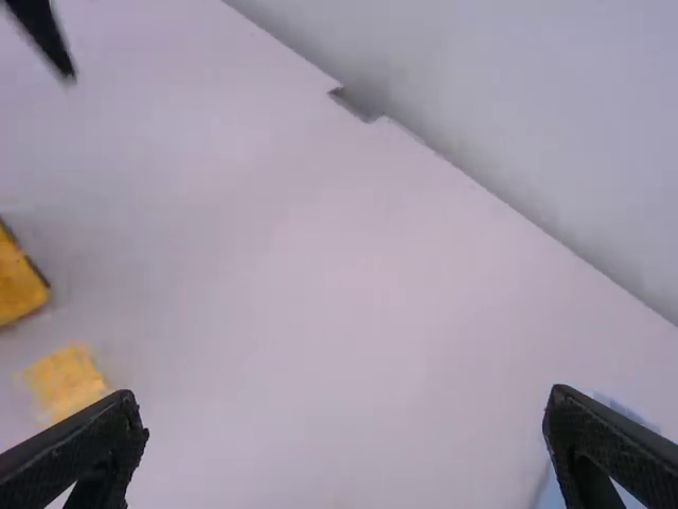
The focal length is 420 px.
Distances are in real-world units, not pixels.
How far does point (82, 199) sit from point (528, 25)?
16.36 inches

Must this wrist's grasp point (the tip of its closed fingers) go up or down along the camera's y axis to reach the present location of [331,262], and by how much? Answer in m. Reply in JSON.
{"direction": "up", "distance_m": 0.032}

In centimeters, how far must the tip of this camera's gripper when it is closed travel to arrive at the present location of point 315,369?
21.5

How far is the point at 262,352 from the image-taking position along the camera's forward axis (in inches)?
11.91

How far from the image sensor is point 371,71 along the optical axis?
50.0 cm

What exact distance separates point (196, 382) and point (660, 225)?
1.421ft

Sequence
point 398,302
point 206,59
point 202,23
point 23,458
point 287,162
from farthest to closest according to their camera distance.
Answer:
point 202,23 → point 206,59 → point 287,162 → point 398,302 → point 23,458

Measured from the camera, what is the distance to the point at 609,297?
1.361 ft

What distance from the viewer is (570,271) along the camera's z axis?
1.383 feet

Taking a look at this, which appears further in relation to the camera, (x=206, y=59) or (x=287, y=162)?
(x=206, y=59)

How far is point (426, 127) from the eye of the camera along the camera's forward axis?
49.4 cm

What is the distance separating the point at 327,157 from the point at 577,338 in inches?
11.64

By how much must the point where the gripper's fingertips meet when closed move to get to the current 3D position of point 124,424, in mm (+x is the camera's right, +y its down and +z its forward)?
(-47, 1, -6)

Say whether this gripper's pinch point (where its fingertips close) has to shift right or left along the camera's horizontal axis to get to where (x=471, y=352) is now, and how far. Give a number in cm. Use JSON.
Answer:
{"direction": "right", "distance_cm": 10.8}

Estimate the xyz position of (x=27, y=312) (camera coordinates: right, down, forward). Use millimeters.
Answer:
(-203, 34, 267)

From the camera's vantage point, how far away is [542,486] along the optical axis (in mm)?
294

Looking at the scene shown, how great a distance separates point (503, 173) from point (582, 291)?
0.15m

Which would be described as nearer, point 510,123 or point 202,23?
point 510,123

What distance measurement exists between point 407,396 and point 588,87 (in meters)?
0.31

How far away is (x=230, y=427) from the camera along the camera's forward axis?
0.27 metres

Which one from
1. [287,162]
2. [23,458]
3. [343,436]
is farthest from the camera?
[287,162]

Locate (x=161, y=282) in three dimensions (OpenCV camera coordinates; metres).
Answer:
(-0.136, 0.018, 0.315)

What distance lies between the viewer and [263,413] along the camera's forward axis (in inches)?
11.00

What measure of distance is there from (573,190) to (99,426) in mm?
461

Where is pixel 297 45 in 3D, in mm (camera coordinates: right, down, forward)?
(-57, -285, 549)

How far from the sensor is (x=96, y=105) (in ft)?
1.31

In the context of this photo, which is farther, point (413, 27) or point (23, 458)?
point (413, 27)
